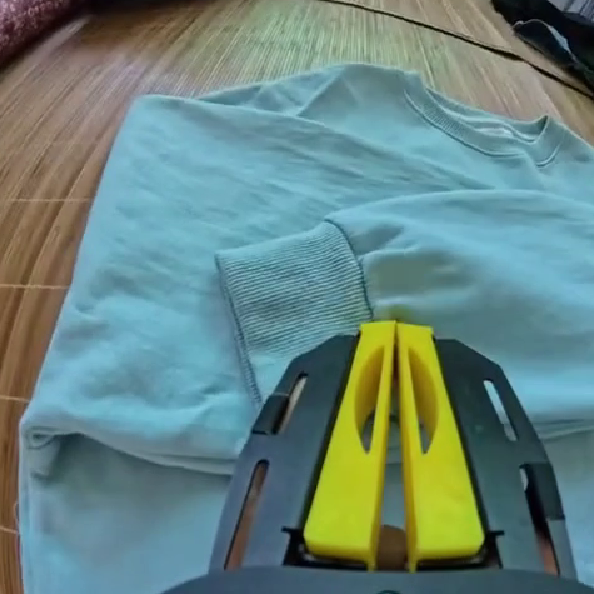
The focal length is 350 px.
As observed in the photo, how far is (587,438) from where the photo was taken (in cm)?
19.9

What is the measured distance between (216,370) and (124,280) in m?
0.087

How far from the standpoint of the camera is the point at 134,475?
18.5cm

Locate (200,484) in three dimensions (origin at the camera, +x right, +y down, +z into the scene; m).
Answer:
(-0.060, 0.104, 0.185)

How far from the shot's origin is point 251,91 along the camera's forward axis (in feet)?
1.177

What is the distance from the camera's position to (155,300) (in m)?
0.223

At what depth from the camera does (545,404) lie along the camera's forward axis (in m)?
0.181

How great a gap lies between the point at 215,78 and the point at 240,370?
37.2 cm

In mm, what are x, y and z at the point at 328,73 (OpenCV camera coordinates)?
(22, -256, 365)

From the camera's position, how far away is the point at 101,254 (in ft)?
0.749

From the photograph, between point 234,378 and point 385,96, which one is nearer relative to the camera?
point 234,378

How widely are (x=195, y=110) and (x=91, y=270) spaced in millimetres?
196

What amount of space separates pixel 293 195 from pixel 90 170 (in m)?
0.207

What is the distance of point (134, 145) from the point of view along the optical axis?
0.290 m

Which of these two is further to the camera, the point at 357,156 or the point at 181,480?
the point at 357,156

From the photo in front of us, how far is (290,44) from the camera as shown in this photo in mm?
460

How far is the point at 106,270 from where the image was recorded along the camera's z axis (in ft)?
0.732

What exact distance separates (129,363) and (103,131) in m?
0.286

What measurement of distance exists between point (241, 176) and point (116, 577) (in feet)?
0.974

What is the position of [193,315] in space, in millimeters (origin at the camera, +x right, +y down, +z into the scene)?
(-66, 11, 225)

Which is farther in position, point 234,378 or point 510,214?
point 510,214
